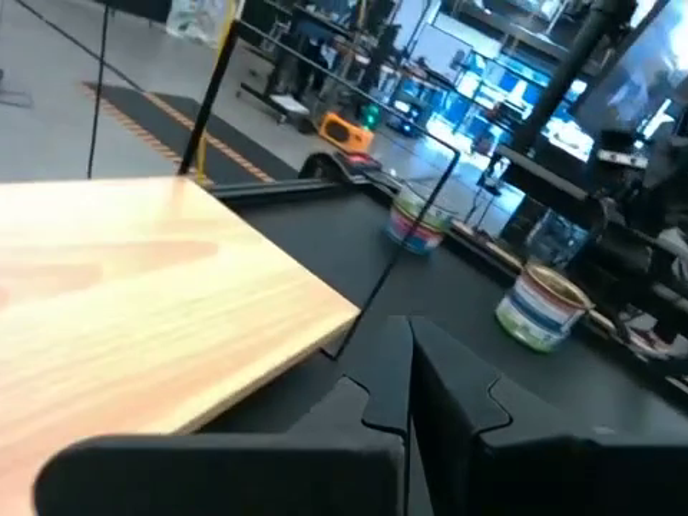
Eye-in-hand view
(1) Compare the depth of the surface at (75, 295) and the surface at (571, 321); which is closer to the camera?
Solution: surface at (75, 295)
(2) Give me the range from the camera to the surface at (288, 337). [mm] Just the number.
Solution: 276
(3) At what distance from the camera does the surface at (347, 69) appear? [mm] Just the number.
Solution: 4361
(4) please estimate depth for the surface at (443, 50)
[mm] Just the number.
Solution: 4207
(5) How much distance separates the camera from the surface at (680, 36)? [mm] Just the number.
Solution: 883
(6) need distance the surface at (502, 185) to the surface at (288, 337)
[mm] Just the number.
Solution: 945
